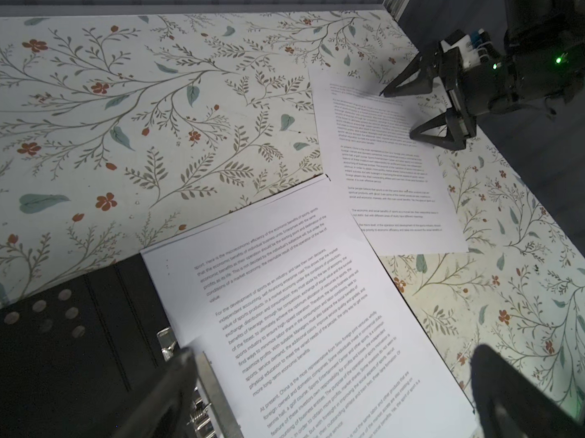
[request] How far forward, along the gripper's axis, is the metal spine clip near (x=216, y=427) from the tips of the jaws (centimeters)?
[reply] 5.9 centimeters
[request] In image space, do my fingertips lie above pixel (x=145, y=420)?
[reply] yes
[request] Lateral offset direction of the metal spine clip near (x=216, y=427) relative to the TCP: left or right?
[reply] left
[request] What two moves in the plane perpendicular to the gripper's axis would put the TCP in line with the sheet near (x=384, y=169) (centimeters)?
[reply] 7.9 centimeters to the right and 5.5 centimeters down
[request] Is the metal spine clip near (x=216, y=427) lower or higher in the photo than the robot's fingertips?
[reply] lower
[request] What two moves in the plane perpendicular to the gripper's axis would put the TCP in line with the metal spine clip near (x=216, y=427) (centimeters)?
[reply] 9.0 centimeters to the left and 15.4 centimeters down
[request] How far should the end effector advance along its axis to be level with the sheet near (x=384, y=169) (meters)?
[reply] 0.327 meters
